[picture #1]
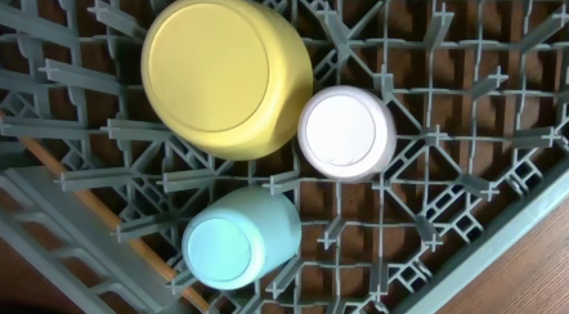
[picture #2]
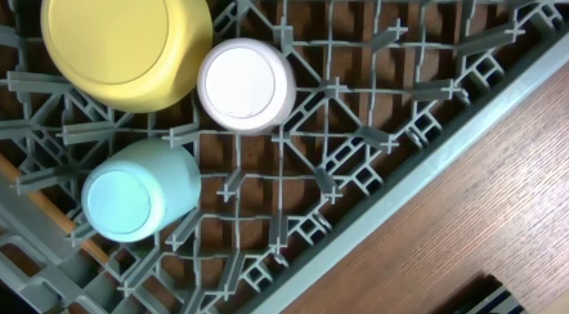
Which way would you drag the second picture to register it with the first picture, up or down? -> down
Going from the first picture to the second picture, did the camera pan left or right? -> right
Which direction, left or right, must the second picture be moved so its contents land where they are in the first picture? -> right
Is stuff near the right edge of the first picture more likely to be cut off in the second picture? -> no
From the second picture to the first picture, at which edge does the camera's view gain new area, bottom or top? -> top
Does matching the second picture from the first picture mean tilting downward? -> yes
